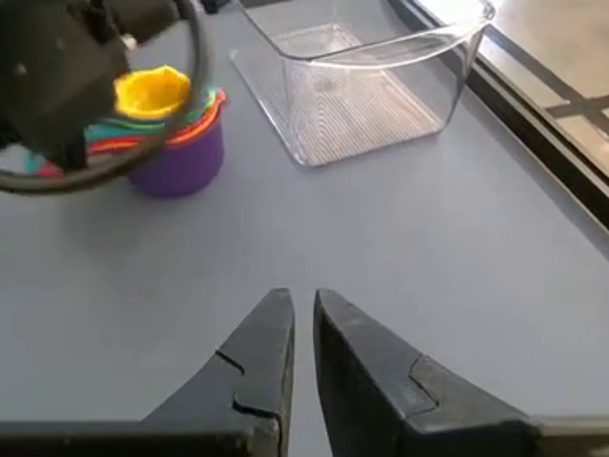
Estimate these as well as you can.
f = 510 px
<question>what depth is the spot at pixel (291, 249) at
(Unit: cm) Return JSON.</question>
<answer>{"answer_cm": 37}</answer>
<question>Estimate depth: the nested measuring cups. (Unit: cm) Return JSON.</question>
<answer>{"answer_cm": 39}</answer>
<question>How much distance separates the camera from the spot at pixel (149, 288) (cm)? Return JSON.</question>
<answer>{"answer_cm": 35}</answer>
